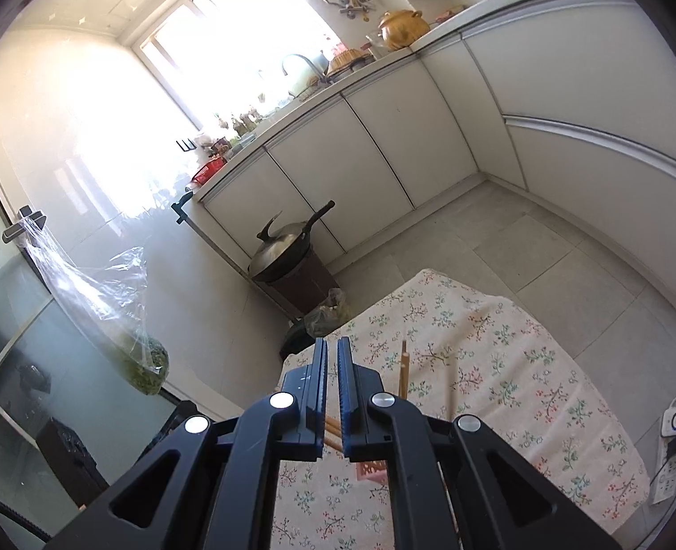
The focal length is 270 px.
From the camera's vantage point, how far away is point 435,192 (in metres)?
1.24

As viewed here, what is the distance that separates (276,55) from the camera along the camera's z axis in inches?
51.30

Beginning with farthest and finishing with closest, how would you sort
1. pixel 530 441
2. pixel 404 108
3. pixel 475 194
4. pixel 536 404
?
pixel 475 194 → pixel 404 108 → pixel 536 404 → pixel 530 441

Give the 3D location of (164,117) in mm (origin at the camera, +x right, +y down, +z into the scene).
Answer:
(-1017, -937, 1186)

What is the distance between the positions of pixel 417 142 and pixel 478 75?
471 mm

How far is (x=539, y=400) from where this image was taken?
0.925ft

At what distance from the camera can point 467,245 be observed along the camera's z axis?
3.304 feet

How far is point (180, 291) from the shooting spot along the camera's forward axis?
0.78 m

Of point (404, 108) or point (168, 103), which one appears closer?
point (404, 108)

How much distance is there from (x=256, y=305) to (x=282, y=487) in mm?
833

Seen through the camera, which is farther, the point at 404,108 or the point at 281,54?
the point at 281,54

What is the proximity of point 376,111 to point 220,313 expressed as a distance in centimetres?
102.7

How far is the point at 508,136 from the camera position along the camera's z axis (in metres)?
0.75

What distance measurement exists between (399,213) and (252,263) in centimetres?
72.5

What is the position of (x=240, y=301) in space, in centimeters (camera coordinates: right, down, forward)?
(-39.7, 10.6, 107.3)

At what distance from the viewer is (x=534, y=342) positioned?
348 millimetres

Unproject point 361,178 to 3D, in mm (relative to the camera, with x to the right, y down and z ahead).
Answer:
(104, -433, 1175)

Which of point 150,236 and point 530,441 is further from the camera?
point 150,236

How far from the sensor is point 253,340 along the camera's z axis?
1.00m

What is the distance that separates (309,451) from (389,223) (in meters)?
1.31

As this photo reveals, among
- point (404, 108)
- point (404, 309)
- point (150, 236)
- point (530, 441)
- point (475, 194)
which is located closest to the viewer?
point (530, 441)

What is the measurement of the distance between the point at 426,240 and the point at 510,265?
459 millimetres

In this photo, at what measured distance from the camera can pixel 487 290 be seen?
31.57 inches
